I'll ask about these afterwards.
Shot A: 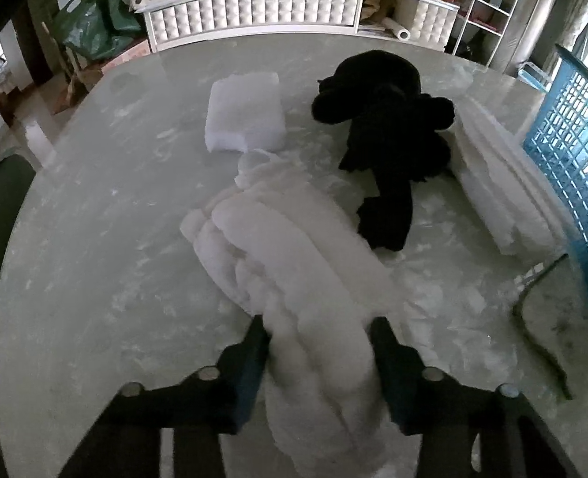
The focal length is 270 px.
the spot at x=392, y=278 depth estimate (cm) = 12.8
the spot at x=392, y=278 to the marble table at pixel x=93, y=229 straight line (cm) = 18.7
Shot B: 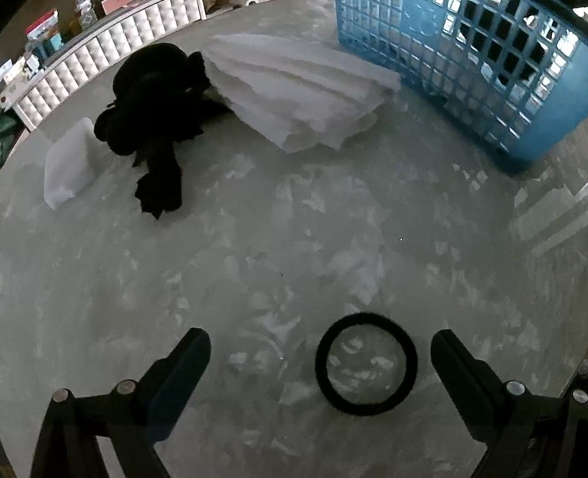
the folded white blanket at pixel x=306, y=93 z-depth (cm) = 13.0
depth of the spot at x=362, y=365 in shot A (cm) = 8.9
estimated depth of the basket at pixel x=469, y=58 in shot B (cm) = 10.7
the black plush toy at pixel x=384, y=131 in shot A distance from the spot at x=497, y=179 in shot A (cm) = 7.4
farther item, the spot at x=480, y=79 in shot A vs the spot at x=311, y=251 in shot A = spot at x=480, y=79 in shot A
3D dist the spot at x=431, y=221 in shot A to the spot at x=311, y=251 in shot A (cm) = 8.1
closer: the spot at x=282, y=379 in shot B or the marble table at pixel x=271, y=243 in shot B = spot at x=282, y=379 in shot B
